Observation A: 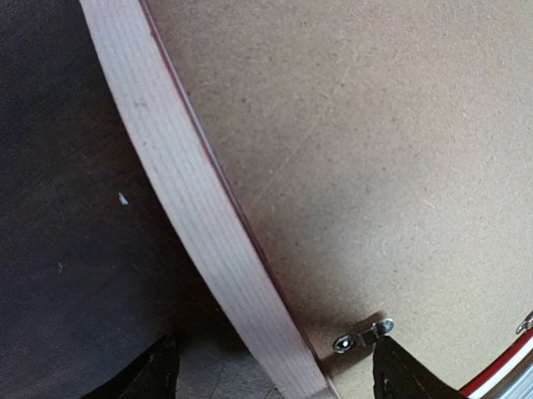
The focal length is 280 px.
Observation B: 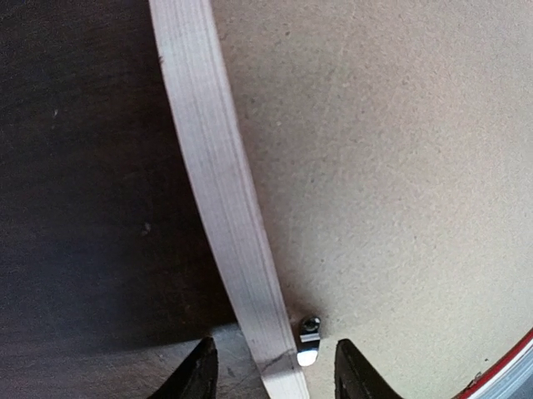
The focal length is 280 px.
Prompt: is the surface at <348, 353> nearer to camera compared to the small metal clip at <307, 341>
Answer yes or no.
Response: yes

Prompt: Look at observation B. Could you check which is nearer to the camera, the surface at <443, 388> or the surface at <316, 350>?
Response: the surface at <316, 350>

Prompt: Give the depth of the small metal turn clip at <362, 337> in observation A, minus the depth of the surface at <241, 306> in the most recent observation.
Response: 24 millimeters

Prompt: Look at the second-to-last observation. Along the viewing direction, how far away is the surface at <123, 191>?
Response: 81 millimeters

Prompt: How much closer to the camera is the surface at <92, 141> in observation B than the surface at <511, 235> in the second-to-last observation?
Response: 37 millimeters

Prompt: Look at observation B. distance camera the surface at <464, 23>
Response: 86 millimeters

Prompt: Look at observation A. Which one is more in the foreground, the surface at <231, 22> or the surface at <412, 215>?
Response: the surface at <231, 22>

